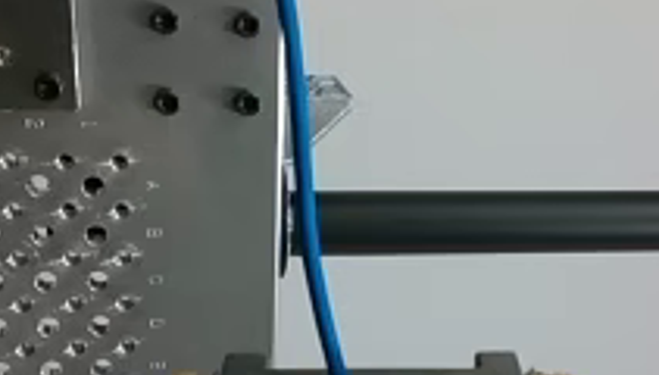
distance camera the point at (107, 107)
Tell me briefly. Estimated at 36.6 cm.
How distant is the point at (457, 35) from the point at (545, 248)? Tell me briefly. Looks like 10.9 cm.
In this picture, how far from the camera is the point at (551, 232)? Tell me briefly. About 44.2 cm from the camera.
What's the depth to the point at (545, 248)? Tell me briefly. About 44.3 cm.
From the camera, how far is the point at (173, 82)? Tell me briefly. Its depth is about 36.7 cm.
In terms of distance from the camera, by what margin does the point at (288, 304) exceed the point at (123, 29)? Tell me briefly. About 8.2 cm further away.
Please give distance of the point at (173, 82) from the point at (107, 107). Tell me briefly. Around 2.7 cm.
